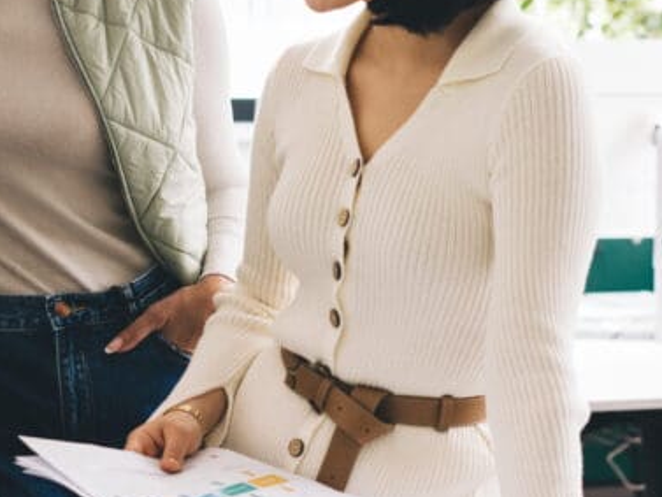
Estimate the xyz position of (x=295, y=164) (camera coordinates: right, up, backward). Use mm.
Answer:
(-35, 84, -1679)

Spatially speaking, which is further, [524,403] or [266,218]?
[266,218]

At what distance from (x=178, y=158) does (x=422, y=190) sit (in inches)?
19.2

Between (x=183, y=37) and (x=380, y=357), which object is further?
(x=183, y=37)

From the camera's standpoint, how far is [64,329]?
6.06 feet

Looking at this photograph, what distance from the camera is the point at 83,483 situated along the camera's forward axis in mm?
1447

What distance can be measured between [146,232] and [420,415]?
501 mm

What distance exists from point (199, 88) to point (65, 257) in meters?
0.30

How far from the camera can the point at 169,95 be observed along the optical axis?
1.96 m

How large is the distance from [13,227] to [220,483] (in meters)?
0.49

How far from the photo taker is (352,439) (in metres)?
1.56

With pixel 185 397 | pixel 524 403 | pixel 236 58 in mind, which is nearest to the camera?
pixel 524 403

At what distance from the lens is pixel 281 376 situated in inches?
65.6

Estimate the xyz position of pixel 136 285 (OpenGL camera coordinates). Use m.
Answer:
(-0.22, -0.04, -1.92)

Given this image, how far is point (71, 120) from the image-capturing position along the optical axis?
6.18 ft

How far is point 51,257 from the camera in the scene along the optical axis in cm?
187

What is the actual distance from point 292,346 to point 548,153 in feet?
1.16

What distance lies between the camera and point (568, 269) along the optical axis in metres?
1.44

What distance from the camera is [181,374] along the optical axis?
1.93 metres

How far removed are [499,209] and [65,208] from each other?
62cm

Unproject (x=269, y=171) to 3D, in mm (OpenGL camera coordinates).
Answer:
(-64, 81, -1754)

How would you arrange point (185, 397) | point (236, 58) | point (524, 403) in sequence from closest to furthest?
point (524, 403) < point (185, 397) < point (236, 58)

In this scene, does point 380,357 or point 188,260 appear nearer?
point 380,357
